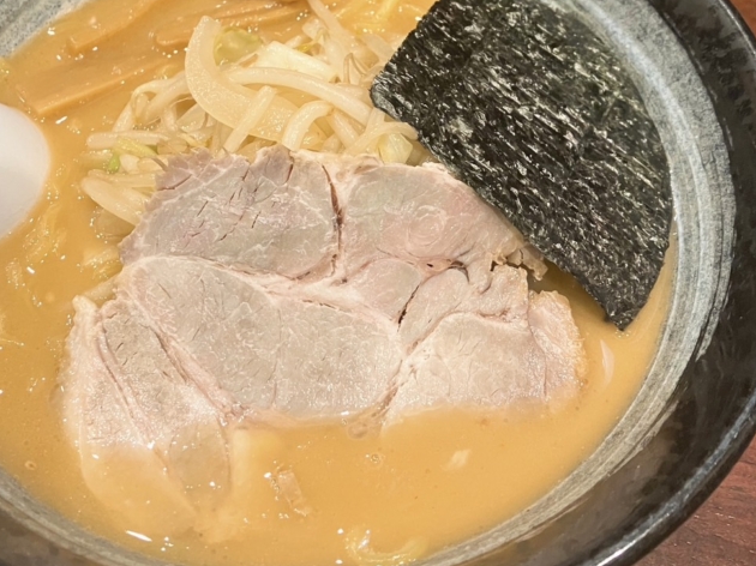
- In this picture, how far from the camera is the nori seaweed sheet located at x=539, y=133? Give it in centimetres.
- Somewhere near 26.0 cm.
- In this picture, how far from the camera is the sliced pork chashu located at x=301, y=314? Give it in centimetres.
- Somewhere near 25.1 cm.
